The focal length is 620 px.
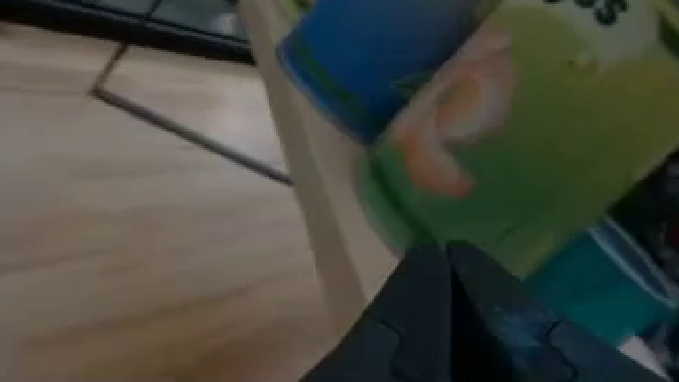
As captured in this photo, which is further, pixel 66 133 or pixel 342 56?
pixel 66 133

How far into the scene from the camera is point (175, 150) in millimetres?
417

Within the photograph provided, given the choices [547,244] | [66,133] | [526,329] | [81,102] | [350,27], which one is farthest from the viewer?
[81,102]

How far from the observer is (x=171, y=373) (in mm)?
288

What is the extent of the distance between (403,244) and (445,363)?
108 mm

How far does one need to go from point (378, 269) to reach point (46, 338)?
16.8cm

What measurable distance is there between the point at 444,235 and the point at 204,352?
0.181 metres

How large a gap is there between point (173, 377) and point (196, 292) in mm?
57

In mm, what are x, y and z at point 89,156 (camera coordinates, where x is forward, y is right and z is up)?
(356, -138, 19)

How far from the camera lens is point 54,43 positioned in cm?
41.0

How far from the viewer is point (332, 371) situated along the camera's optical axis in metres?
0.063

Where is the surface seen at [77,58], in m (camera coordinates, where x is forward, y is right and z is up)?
(0.416, -0.170, 0.087)

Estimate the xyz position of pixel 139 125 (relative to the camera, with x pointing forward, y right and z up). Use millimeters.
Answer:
(410, -128, 42)

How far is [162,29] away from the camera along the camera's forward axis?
0.503 meters

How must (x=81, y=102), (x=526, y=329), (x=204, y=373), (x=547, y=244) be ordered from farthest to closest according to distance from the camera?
(x=81, y=102), (x=204, y=373), (x=547, y=244), (x=526, y=329)

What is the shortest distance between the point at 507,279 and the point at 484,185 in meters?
0.078

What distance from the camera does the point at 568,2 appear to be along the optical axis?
0.144 m

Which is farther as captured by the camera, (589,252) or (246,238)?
(246,238)

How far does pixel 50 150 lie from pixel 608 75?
0.292 meters

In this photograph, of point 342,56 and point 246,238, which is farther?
point 246,238

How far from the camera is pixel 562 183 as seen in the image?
15.6 centimetres

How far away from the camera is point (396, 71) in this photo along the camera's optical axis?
0.192m

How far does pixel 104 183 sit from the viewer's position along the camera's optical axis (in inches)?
13.72
